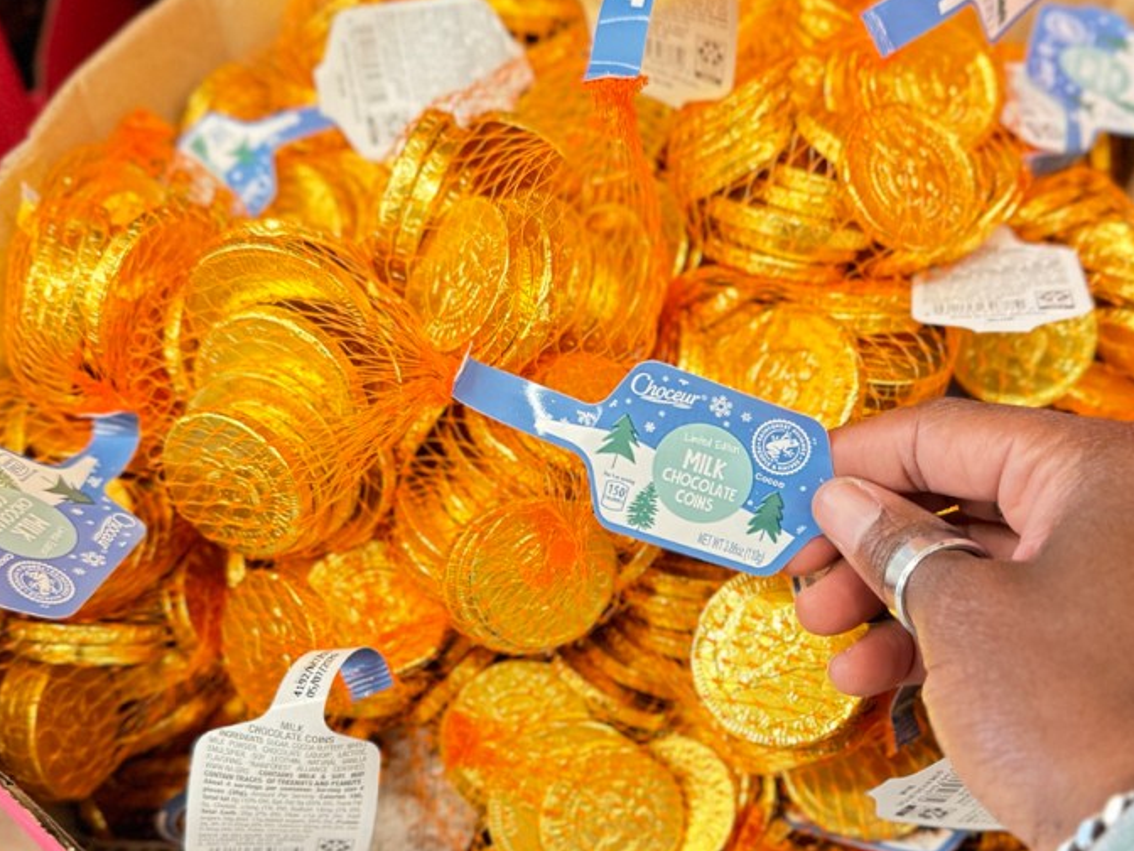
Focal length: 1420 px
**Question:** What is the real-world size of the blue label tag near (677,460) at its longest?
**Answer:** 9.7 centimeters.

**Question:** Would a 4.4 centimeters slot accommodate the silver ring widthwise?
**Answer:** Yes.

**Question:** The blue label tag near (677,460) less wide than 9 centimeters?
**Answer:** Yes.

